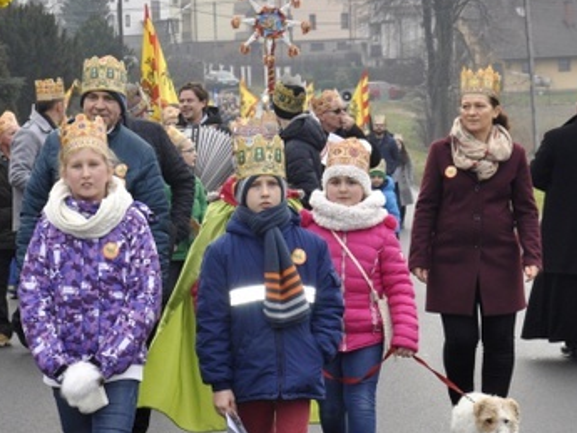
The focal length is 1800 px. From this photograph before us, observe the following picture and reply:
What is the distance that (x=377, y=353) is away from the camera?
8330 mm

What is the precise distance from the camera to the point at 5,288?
14742 mm

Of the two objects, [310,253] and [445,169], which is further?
[445,169]

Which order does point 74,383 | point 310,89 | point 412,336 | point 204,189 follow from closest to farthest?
point 74,383, point 412,336, point 204,189, point 310,89

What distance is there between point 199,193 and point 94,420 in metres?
3.83

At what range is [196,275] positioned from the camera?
8247mm

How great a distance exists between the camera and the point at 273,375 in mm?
7009

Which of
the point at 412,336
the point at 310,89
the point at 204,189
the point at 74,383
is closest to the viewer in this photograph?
the point at 74,383

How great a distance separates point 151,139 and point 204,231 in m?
1.34

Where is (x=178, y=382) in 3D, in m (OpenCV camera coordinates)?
(-0.50, 0.74, 8.08)

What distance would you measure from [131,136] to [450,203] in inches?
68.0

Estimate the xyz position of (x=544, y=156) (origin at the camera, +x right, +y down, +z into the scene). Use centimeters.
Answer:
(185, -44, 1318)

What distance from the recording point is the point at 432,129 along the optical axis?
78.7 meters

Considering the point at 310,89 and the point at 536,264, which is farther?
the point at 310,89

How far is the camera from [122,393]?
23.0 feet

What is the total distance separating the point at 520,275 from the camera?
9.33 metres

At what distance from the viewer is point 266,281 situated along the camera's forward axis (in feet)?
23.2

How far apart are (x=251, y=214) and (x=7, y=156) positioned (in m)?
7.97

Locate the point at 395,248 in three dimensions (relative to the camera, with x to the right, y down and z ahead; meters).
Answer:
(0.49, 0.15, 8.36)

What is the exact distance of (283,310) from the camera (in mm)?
7018

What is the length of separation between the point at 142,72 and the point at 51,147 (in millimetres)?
10620

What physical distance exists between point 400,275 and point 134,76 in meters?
62.6

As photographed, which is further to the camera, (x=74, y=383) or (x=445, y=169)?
(x=445, y=169)
